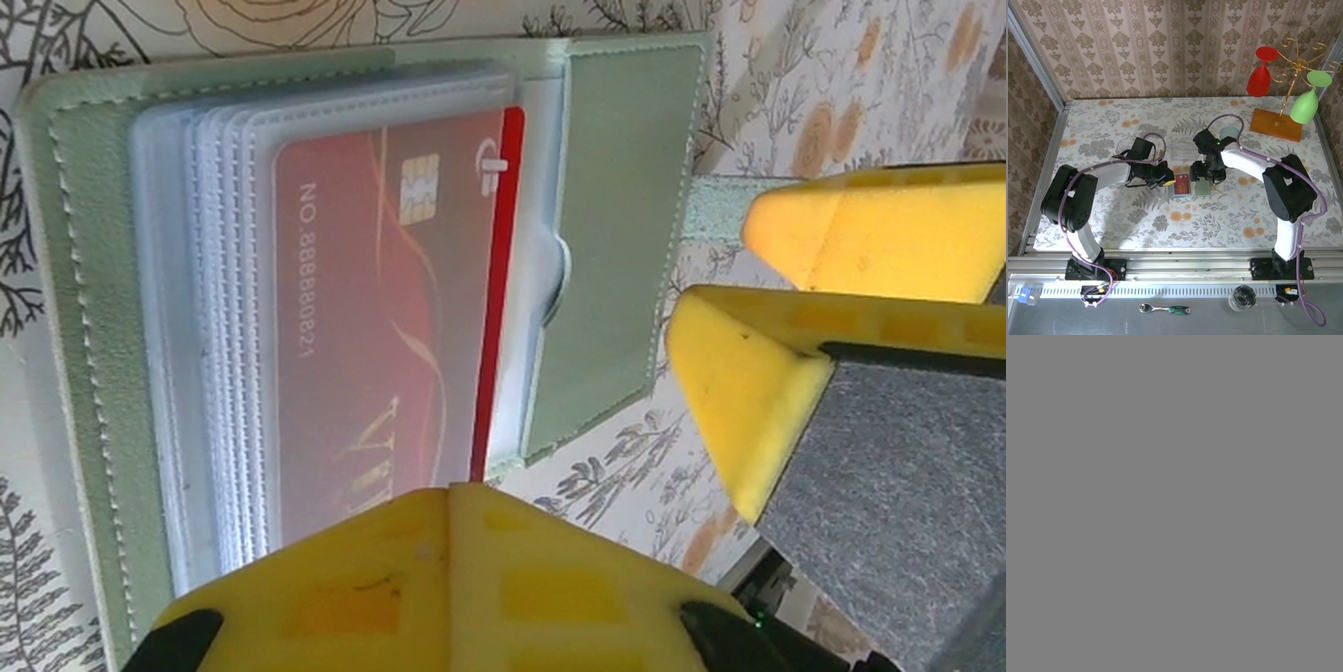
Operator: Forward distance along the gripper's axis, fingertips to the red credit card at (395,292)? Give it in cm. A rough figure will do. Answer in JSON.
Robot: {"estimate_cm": 4}
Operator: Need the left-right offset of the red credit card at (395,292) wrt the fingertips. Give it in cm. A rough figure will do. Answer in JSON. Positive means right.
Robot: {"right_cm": -1}
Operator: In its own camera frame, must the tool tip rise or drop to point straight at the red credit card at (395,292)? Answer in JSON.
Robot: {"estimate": "up"}
